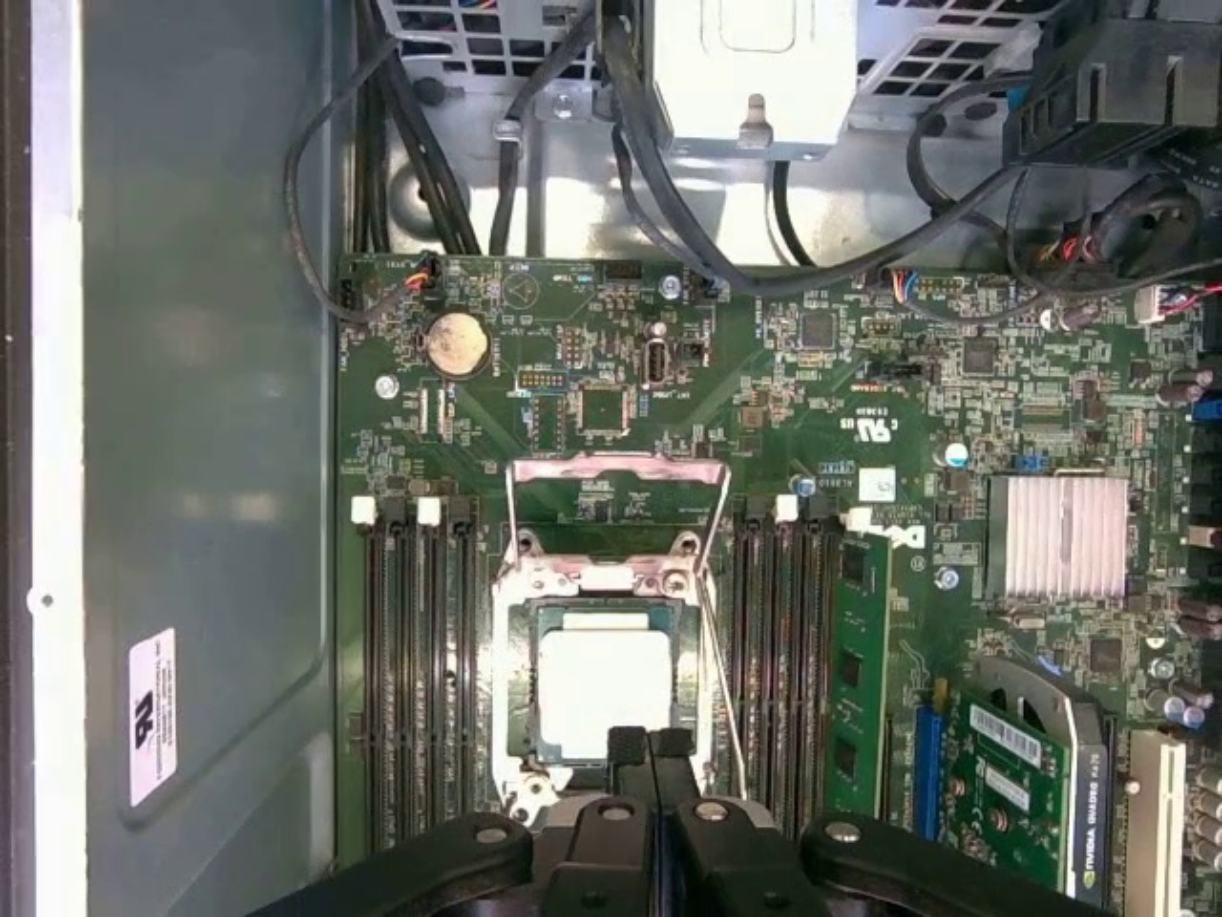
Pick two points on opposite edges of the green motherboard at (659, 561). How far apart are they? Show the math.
True span ≈ 30.2 cm
Endpoints: (337, 561), (1186, 561)
Span in the image = 1186 − 337 = 849 px
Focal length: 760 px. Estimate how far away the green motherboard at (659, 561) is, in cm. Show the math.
Distance from the camera = focal length × true span / span in the image = 760 × 30.2 / 849 = 27.0 cm
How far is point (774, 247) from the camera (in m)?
0.27
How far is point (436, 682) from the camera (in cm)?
25.5
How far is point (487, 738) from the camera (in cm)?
25.8
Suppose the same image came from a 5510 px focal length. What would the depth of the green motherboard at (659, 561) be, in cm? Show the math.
Distance from the camera = focal length × true span / span in the image = 5510 × 30.2 / 849 = 196.0 cm
